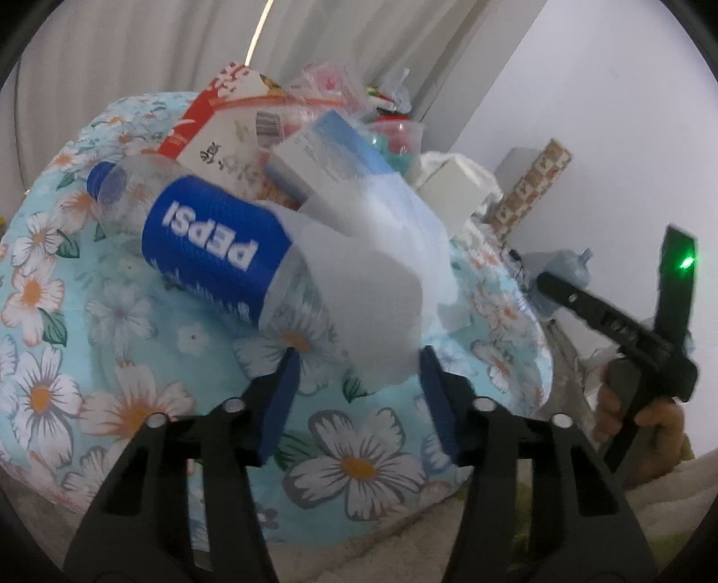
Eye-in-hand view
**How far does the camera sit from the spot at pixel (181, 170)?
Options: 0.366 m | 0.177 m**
0.177 m

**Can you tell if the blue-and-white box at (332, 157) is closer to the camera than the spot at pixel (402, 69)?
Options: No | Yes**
Yes

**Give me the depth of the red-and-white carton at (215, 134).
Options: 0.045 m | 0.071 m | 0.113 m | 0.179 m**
0.179 m

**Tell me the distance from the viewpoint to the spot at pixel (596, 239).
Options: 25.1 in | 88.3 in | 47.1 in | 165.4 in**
47.1 in

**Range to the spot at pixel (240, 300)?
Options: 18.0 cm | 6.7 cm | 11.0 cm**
11.0 cm

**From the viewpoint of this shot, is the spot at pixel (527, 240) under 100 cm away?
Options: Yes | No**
No

